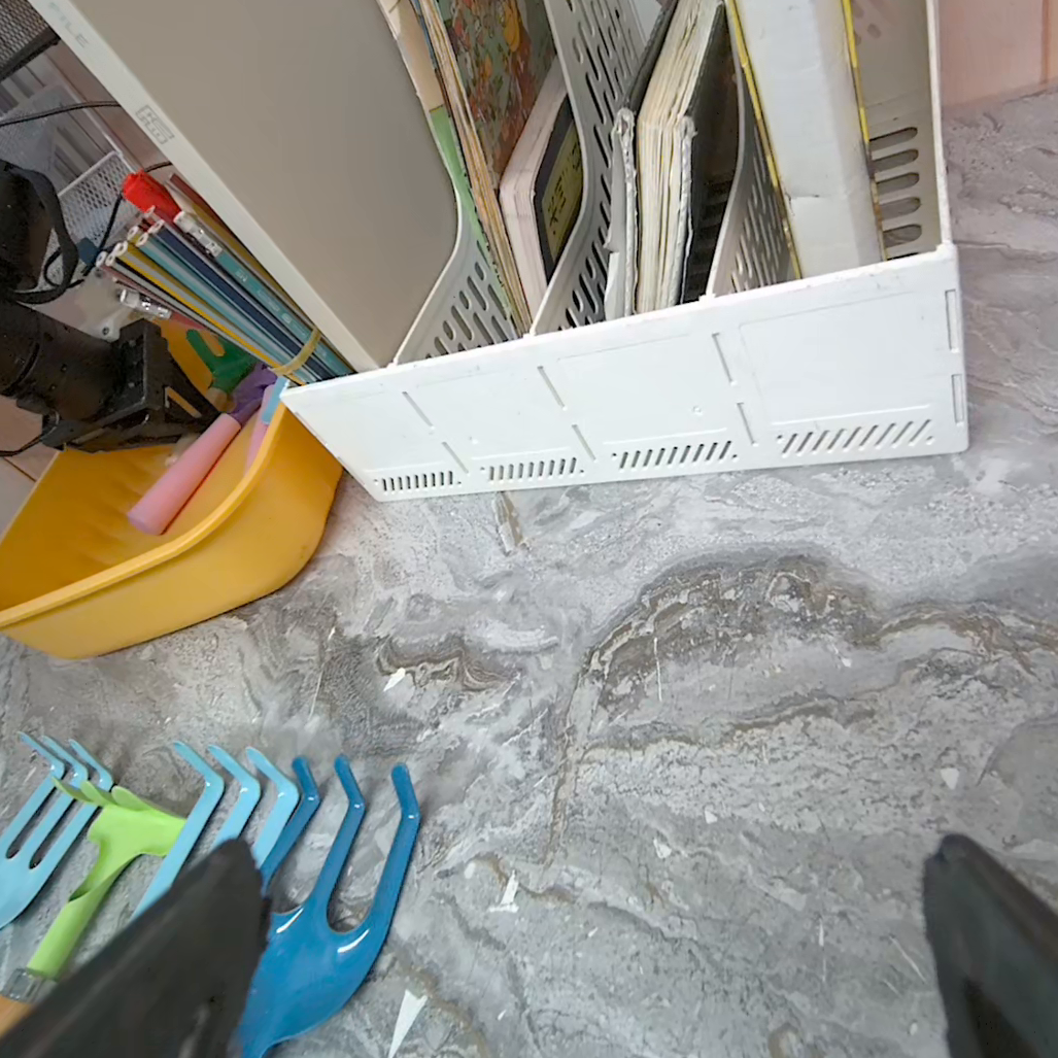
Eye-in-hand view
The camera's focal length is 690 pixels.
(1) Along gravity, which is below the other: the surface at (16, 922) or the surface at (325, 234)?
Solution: the surface at (16, 922)
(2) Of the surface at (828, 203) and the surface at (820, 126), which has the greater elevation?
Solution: the surface at (820, 126)
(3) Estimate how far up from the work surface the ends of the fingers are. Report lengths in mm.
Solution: 150 mm
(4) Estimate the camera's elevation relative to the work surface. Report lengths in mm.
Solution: 245 mm
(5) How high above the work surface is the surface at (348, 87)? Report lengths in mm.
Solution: 180 mm
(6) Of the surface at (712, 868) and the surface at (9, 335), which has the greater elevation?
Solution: the surface at (9, 335)
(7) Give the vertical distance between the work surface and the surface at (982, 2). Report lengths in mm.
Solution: 38 mm
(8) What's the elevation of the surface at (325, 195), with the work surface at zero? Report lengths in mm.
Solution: 157 mm
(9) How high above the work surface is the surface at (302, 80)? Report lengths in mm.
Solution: 195 mm
